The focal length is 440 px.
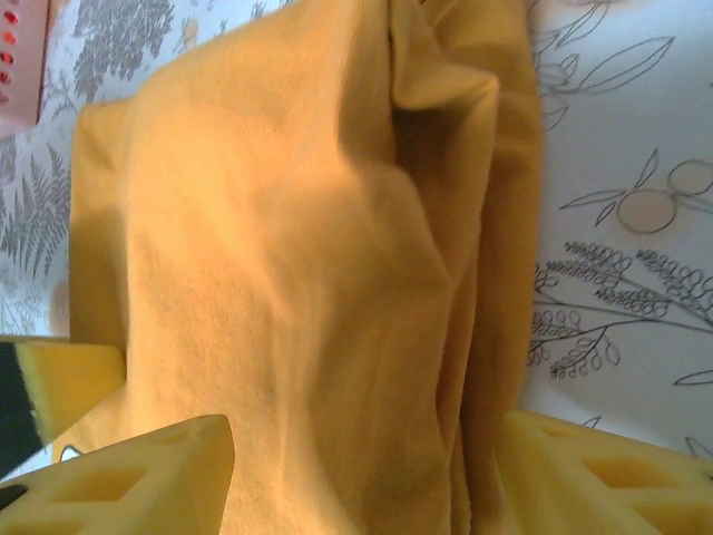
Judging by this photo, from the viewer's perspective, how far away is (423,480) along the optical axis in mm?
102

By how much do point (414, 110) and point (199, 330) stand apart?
0.290ft

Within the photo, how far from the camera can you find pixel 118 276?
18.6cm

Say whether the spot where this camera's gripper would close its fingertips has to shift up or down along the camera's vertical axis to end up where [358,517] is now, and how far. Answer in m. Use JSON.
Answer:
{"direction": "down", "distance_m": 0.022}

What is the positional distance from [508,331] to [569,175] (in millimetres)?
43

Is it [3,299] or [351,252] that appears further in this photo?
[3,299]

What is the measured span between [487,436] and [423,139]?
7.8 cm

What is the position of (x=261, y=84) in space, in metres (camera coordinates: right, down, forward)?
(-0.024, -0.045, 0.107)

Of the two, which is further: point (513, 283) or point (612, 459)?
point (513, 283)

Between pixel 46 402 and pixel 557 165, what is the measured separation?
0.572 feet

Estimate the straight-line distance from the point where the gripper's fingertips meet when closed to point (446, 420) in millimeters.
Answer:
25

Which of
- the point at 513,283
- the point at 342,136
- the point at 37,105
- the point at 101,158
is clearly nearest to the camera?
the point at 342,136

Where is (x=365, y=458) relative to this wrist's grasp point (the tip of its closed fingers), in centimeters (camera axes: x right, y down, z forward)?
(0.0, 0.9, 0.7)

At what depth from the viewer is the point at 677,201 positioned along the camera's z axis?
9.8 cm

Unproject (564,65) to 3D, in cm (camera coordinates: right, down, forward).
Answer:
(5.4, -5.3, 11.4)

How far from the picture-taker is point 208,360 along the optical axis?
0.427 feet

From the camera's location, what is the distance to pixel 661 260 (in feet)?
0.32

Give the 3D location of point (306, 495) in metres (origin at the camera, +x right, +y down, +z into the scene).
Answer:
(-0.013, 0.055, 0.104)

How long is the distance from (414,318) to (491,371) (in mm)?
31

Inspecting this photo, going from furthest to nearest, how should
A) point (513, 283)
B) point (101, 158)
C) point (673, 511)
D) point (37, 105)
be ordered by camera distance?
1. point (37, 105)
2. point (101, 158)
3. point (513, 283)
4. point (673, 511)

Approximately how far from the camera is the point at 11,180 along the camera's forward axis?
356mm

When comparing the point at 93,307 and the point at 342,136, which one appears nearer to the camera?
the point at 342,136

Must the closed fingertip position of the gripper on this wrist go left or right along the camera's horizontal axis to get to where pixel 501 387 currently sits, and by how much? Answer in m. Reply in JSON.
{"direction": "right", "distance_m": 0.036}

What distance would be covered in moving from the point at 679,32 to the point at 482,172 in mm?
56

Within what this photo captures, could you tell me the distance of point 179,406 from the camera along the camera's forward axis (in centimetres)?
13.8

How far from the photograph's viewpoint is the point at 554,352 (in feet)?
0.36

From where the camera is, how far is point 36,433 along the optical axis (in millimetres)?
140
